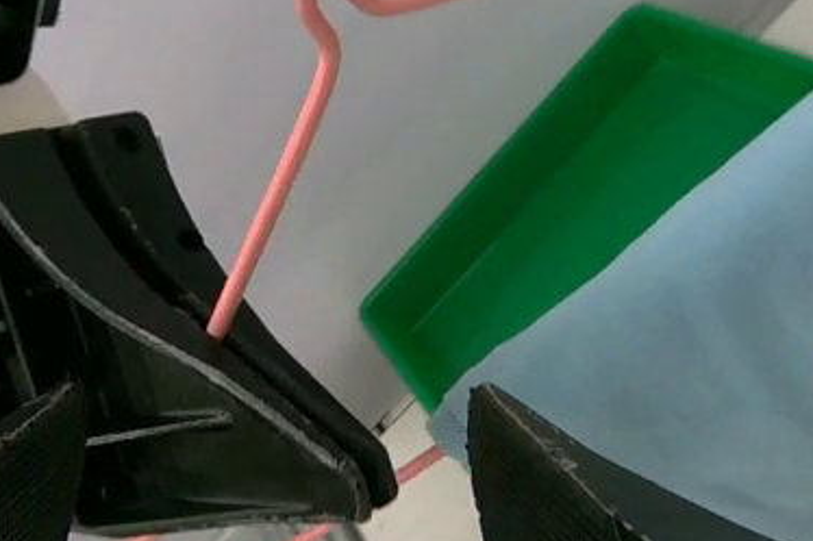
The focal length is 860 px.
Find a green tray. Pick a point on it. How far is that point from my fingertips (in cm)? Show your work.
Where the fingertips would meet: at (272, 394), depth ≈ 14.9 cm
Green tray: at (672, 92), depth ≈ 73.2 cm
Forward = object depth − fingertip depth = 73.2 − 14.9 = 58.3 cm
Right of the fingertips ≈ 33.2 cm
Down from the fingertips ≈ -18.2 cm
Distance = √(forward² + right² + down²) = √(58.3² + 33.2² + (-18.2)²) = 69.5 cm
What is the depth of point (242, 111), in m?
0.678
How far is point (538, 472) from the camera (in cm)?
10.7
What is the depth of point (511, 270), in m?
0.769
